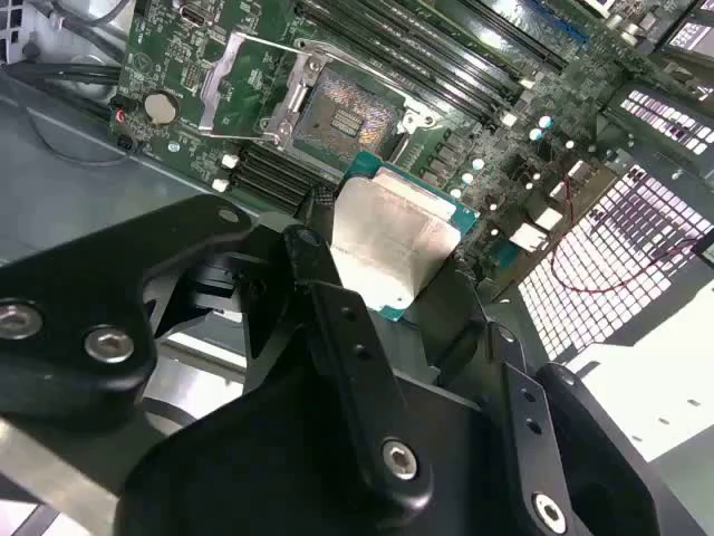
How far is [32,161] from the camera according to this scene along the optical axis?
25.7cm

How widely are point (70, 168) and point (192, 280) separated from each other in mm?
228

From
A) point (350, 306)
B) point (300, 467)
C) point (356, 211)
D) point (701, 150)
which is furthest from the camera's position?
point (701, 150)

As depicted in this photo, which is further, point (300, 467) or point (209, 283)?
point (209, 283)

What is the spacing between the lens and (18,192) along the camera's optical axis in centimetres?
23.4

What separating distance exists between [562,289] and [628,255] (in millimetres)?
47

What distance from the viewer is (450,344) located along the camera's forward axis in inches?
4.90

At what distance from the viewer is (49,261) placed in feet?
0.23

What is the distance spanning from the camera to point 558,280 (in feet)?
0.95

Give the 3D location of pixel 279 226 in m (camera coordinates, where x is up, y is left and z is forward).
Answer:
(0.010, 0.020, 0.117)

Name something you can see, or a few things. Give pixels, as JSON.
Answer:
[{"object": "cpu cover", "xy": [215, 95]}]

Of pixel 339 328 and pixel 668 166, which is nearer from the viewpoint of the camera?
pixel 339 328

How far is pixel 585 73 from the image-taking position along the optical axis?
275mm

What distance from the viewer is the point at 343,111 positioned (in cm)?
29.0

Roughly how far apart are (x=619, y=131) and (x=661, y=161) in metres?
0.05

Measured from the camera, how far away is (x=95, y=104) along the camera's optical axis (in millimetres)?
309

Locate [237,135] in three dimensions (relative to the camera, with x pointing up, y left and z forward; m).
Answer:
(0.090, 0.081, 0.304)

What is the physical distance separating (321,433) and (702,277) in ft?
0.70
